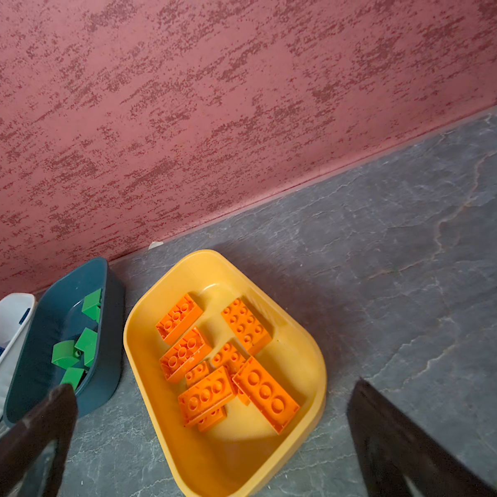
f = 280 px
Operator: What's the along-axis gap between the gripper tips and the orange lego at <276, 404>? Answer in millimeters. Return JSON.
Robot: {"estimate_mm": 116}
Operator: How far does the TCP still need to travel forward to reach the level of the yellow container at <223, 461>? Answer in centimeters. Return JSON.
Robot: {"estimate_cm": 9.6}
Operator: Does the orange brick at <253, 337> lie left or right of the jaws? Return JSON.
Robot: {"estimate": "right"}
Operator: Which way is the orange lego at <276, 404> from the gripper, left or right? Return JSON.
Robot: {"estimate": "right"}
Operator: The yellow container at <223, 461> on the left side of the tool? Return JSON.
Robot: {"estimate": false}
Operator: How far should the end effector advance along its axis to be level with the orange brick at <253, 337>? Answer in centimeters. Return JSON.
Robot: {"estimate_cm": 18.1}
